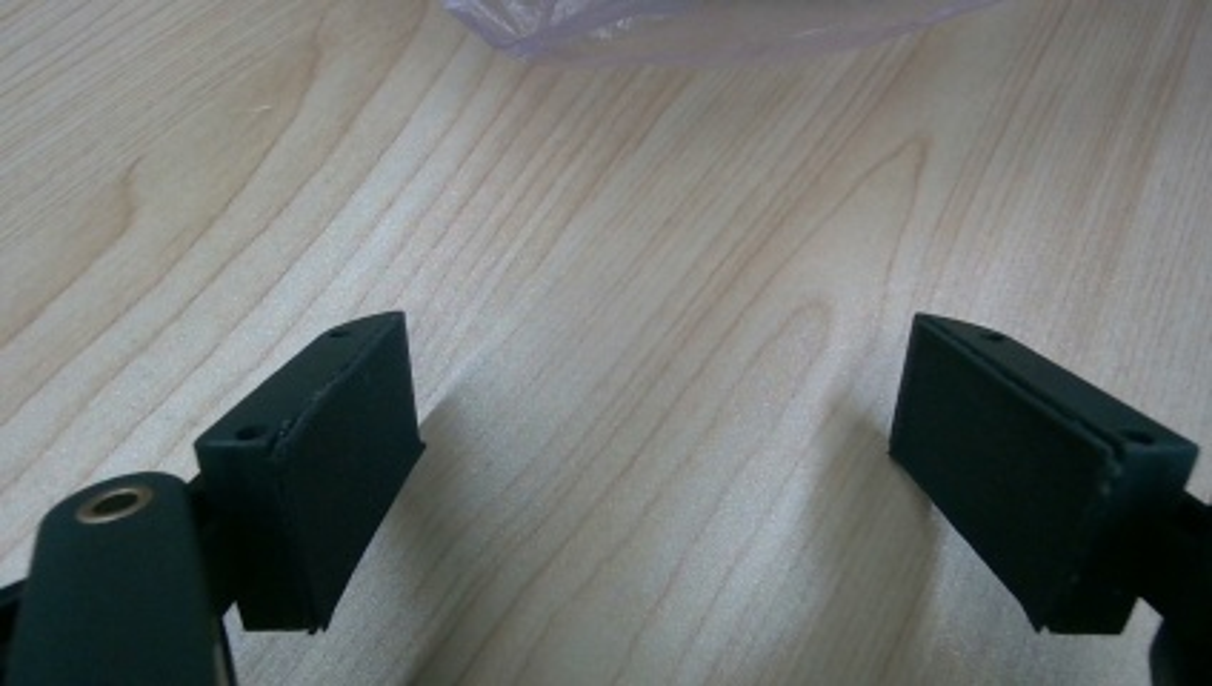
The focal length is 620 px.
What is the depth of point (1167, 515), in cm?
6.1
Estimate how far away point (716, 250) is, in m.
0.118
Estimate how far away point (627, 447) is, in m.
0.101
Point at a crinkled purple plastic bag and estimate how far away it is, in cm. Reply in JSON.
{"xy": [587, 32], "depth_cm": 14.5}
